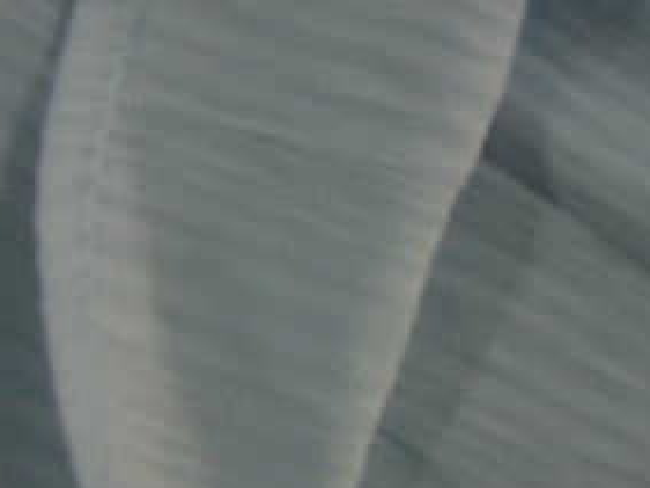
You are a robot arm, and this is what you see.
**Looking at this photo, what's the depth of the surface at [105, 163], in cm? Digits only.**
15.1

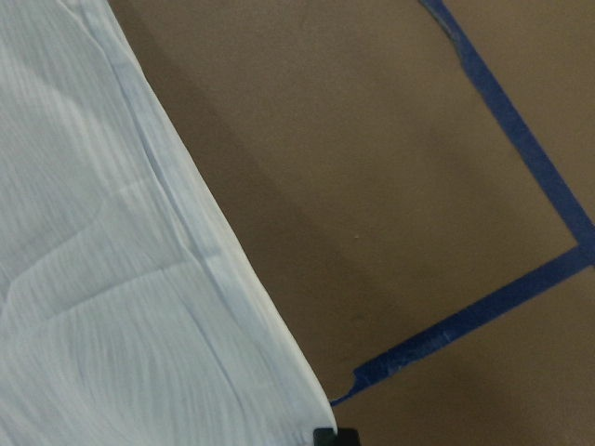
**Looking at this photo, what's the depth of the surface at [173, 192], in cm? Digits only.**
19.6

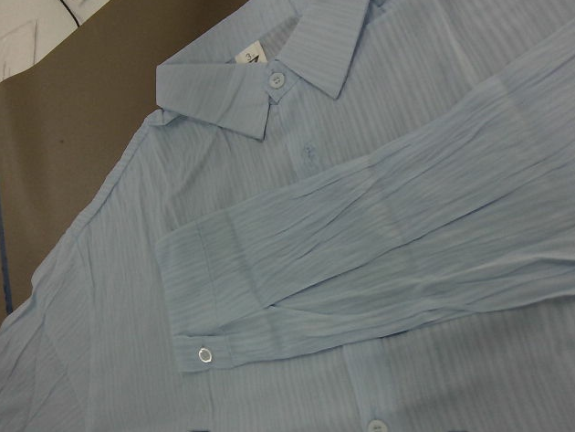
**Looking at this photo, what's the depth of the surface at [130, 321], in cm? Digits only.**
37.1

